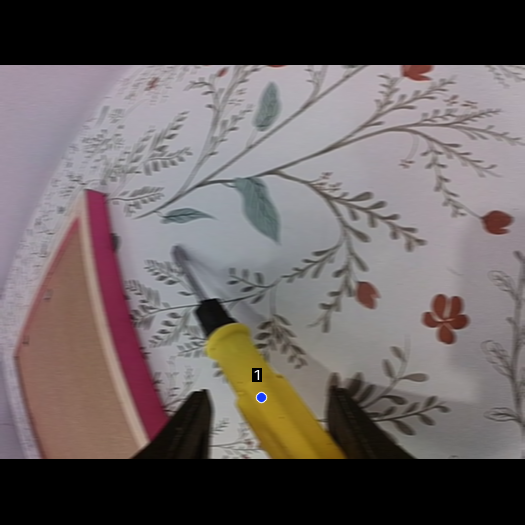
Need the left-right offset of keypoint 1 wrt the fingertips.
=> Probably 0.2 cm left.
